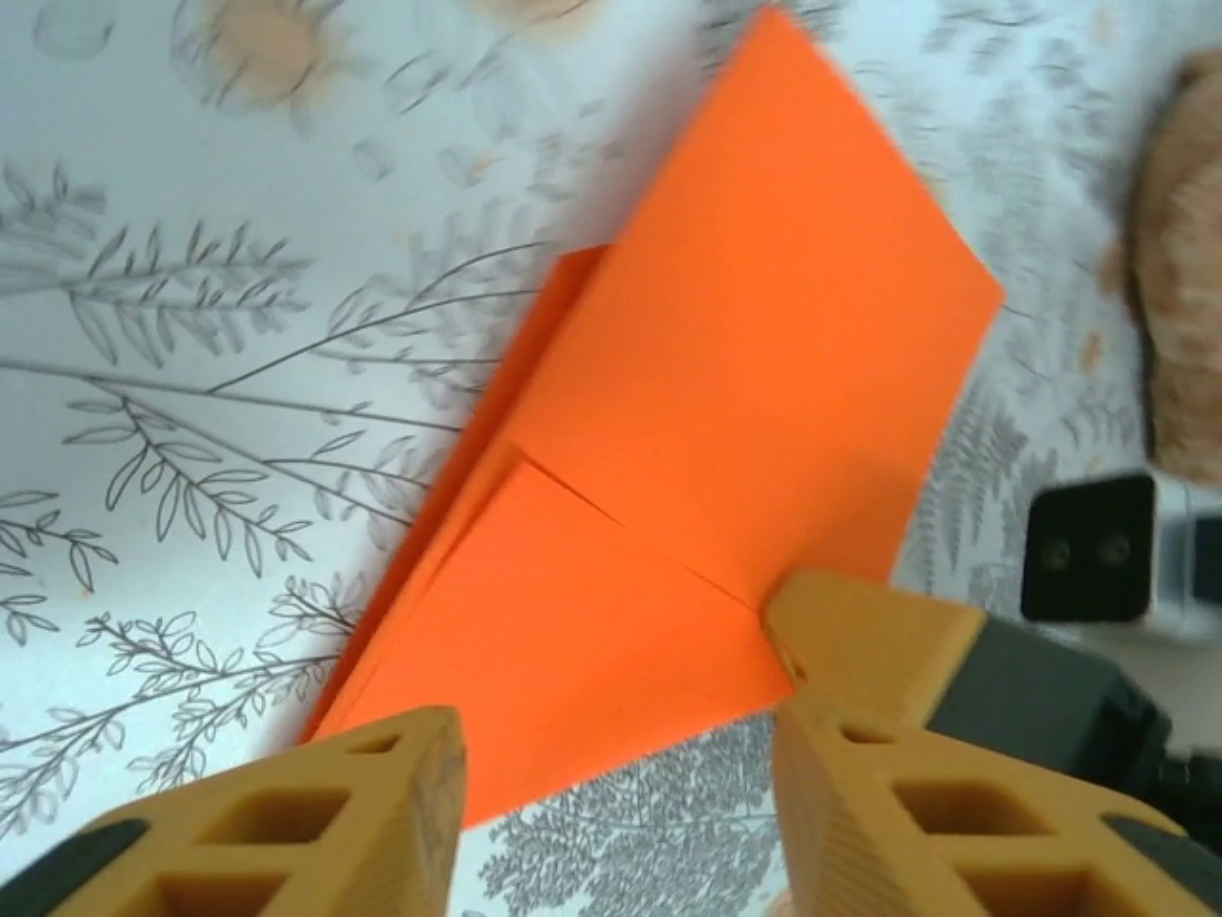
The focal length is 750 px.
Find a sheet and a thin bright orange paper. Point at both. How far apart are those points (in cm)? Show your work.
Sheet: at (426, 148), depth ~ 12.6 cm
Thin bright orange paper: at (736, 402), depth ~ 15.7 cm
Difference across the image ~ 7.0 cm
Depth difference = 15.7 - 12.6 = 3.1 cm
Straight-line distance = sqrt(difference across the image**2 + depth difference**2) = sqrt(7.0**2 + 3.1**2) = 7.7 cm
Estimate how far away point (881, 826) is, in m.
0.062
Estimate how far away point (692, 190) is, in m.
0.150
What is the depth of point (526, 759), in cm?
14.6
